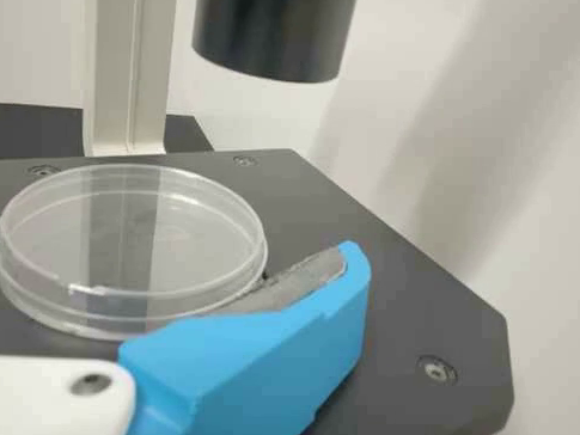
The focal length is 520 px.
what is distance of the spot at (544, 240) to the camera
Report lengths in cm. roughly 23.2 cm
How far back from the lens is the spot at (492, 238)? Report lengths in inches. roughly 10.1 in
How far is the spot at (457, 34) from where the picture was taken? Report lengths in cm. roughly 27.3 cm
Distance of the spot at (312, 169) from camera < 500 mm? yep
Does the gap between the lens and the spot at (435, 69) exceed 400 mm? nope
